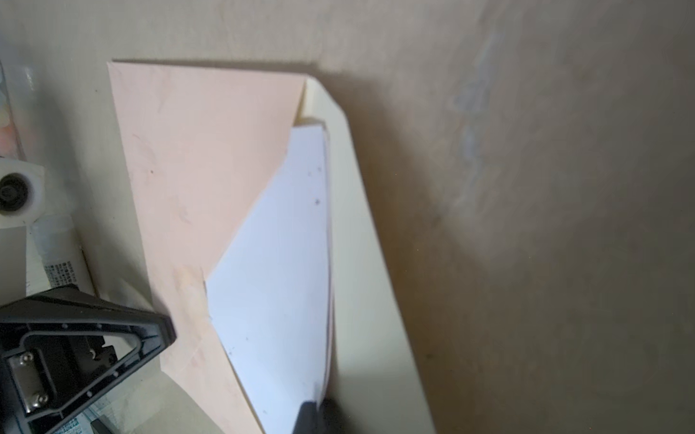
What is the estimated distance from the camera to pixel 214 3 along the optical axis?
8.5 centimetres

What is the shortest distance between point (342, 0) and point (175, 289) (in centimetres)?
13.3

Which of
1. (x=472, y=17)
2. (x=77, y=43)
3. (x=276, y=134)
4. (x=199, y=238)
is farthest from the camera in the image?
(x=77, y=43)

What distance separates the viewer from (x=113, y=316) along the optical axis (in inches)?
5.96

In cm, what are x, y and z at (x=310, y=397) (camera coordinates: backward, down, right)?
(-9.7, 5.3, -1.2)

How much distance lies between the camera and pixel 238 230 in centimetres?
9.9

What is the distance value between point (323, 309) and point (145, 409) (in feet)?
0.834

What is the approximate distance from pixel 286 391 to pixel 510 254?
0.274ft

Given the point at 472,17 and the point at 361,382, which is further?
the point at 361,382

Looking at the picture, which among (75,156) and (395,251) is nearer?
(395,251)

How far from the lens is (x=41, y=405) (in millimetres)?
140

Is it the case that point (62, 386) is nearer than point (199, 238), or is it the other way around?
point (199, 238)

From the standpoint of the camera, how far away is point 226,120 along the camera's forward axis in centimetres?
8.9

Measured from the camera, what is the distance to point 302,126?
75 mm

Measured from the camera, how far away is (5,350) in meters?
0.136

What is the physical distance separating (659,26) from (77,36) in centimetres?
19.4

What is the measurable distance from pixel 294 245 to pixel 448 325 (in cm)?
4.2

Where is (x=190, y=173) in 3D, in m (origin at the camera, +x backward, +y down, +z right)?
(-0.107, -0.014, -0.054)

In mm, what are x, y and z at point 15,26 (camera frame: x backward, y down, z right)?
(-192, -112, -210)

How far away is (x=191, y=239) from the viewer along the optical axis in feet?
0.390

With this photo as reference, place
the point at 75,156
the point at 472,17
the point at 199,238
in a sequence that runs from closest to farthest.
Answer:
the point at 472,17 < the point at 199,238 < the point at 75,156

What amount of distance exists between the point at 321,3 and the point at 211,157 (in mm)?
53

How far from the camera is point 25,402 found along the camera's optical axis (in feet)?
0.446
